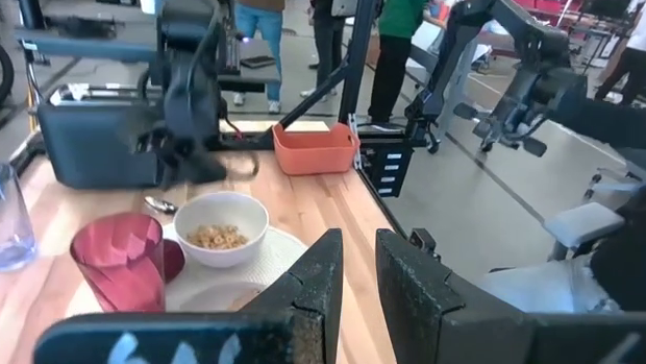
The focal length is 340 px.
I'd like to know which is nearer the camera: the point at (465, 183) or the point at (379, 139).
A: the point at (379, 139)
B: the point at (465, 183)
A

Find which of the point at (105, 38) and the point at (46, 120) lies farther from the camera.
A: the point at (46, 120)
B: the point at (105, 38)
B

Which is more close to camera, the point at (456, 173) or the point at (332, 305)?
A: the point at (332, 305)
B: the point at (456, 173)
A

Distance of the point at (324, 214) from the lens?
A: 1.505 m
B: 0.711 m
B

